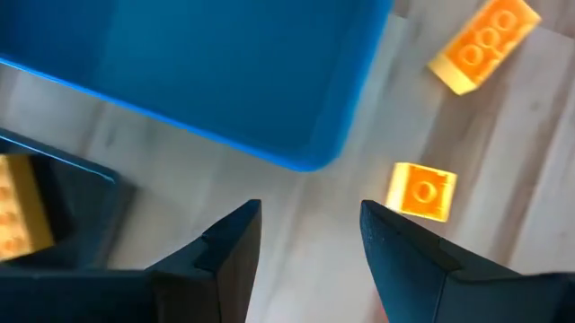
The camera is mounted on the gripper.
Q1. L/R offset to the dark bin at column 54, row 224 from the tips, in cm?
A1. left 17.3

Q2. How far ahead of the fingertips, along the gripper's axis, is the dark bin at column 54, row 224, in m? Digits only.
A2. 0.076

